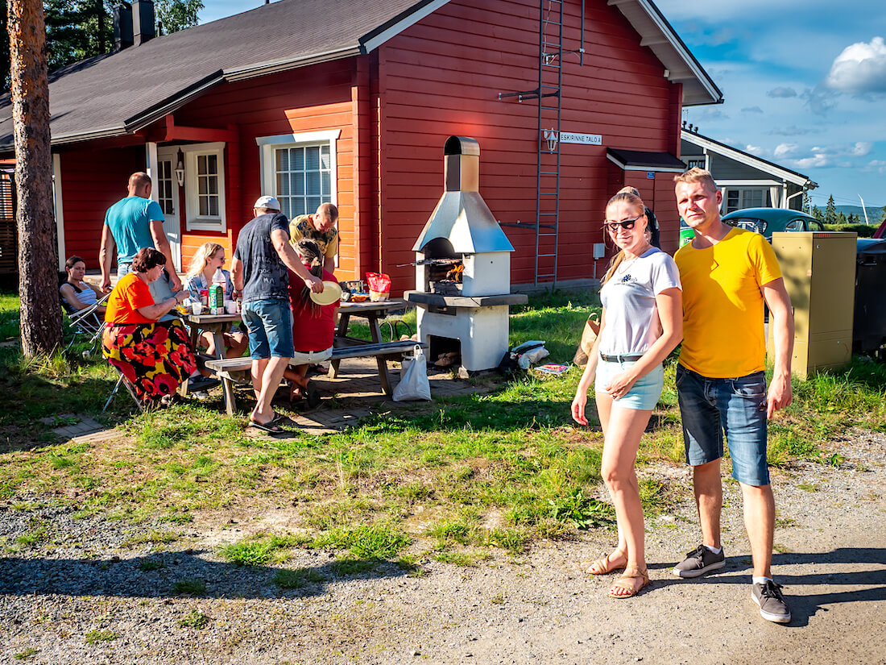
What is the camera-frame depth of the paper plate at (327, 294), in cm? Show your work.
Edges: (309, 293), (342, 293)
Physical size across the view ≈ 27.1 cm
Size in the image = 342 - 309 = 33 px
Focal length ≈ 790 px
Depth = focal length * physical size / size in the image = 790 * 27.1 / 33 = 648.8 cm
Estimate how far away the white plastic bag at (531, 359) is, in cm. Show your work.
Edges: (518, 366), (545, 347)
Physical size across the view ≈ 34.8 cm
Size in the image = sqrt((545 - 518)^2 + (366 - 347)^2) = 33 px
Depth = focal length * physical size / size in the image = 790 * 34.8 / 33 = 833.1 cm
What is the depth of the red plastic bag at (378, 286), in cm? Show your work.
Edges: (377, 272), (377, 301)
Physical size across the view ≈ 31.3 cm
Size in the image = 301 - 272 = 29 px
Depth = focal length * physical size / size in the image = 790 * 31.3 / 29 = 852.7 cm
